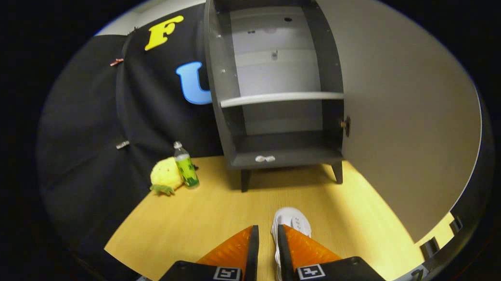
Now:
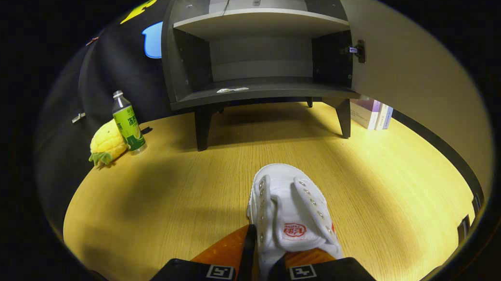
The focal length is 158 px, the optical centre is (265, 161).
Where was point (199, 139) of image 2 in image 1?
[243, 185]
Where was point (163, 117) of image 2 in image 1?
[204, 156]
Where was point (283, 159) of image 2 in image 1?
[295, 201]
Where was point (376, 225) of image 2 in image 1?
[342, 240]
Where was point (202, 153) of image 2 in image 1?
[244, 194]
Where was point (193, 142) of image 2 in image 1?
[238, 187]
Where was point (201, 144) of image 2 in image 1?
[244, 188]
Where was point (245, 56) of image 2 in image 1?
[271, 116]
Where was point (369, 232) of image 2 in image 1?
[336, 244]
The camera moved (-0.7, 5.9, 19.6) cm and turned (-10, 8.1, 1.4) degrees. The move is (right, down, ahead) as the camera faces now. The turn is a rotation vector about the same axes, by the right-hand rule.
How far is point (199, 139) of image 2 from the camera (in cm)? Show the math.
Match in image 1: (243, 185)
Lens distortion: too large to triangulate
Depth ≈ 31.3 cm
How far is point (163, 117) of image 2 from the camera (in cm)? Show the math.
Match in image 1: (204, 156)
Lens distortion: too large to triangulate
Depth ≈ 55.2 cm
